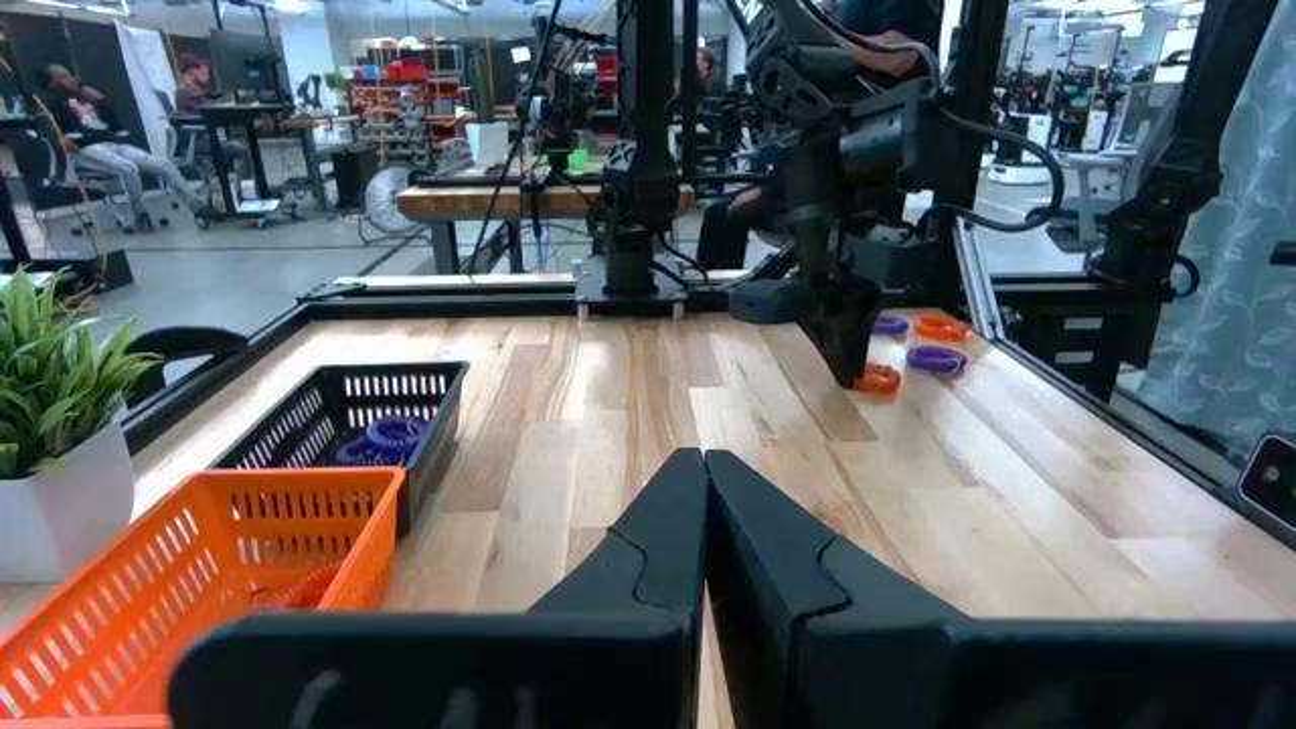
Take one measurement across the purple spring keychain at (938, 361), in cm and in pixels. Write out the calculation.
Real span ≈ 4.9 cm
Opposite edges: (908, 361), (964, 361)
Span in the image = 964 − 908 = 56 px
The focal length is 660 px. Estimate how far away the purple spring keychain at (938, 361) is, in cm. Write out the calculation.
Depth = focal length × real span / span in the image = 660 × 4.9 / 56 = 57.8 cm
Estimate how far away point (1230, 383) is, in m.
1.52
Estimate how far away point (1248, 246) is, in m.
1.42
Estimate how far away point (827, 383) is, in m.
0.58
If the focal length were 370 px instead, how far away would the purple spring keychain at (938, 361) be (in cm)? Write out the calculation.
Depth = focal length × real span / span in the image = 370 × 4.9 / 56 = 32.4 cm
